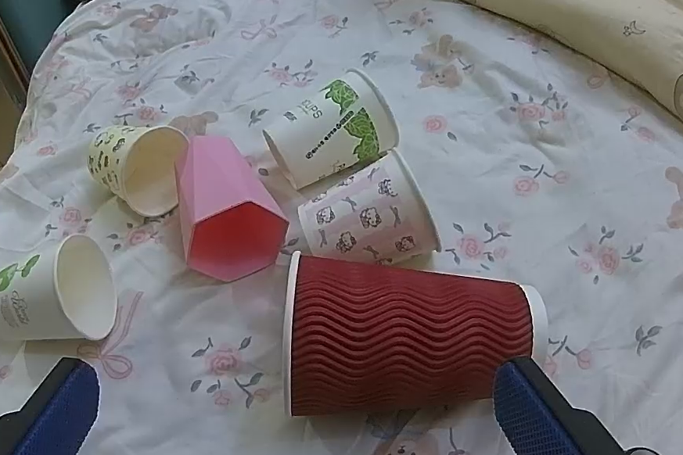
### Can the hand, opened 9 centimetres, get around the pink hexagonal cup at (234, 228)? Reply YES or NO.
YES

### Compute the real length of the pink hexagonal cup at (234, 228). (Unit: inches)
I'd put the pink hexagonal cup at (234, 228) at 4.0 inches.

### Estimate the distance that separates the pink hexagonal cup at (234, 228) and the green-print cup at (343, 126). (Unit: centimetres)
Just about 10.3 centimetres.

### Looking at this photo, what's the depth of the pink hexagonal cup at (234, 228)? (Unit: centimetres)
I'd estimate 29.2 centimetres.

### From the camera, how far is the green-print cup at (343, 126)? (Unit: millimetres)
That's 323 millimetres.

